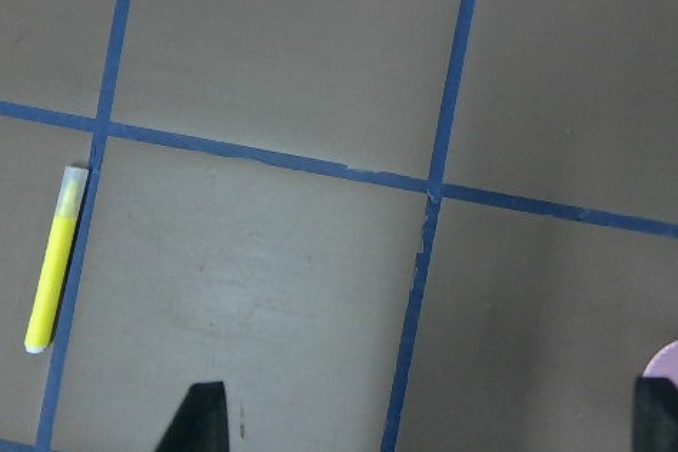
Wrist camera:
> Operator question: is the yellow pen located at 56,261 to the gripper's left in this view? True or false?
true
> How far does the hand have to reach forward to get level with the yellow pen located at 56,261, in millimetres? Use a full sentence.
In the pointing direction, the distance still to close between the jaws and the yellow pen located at 56,261 is 296 mm.
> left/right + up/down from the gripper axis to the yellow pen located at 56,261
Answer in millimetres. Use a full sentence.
It's 236 mm to the left and 50 mm down in the gripper's frame.
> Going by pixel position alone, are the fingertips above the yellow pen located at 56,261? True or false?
False.
